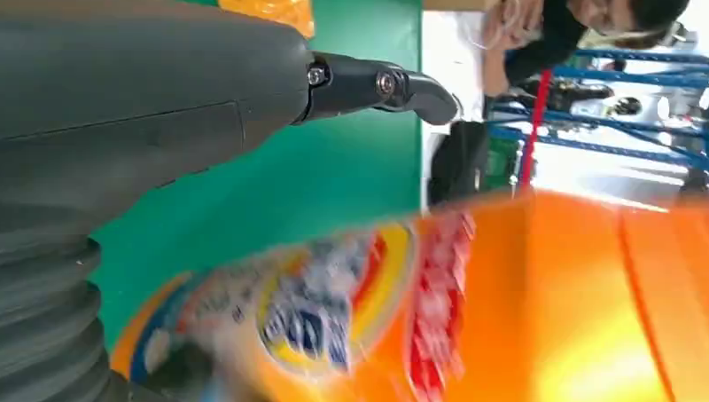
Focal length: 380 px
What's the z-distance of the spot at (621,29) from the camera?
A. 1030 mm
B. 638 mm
A
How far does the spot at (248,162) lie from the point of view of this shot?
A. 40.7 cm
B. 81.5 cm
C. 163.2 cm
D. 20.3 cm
A
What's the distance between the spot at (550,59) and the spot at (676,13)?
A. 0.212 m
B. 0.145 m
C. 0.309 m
C
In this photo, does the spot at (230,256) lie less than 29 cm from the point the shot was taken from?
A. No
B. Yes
A
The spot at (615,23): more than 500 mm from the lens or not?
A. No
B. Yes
B
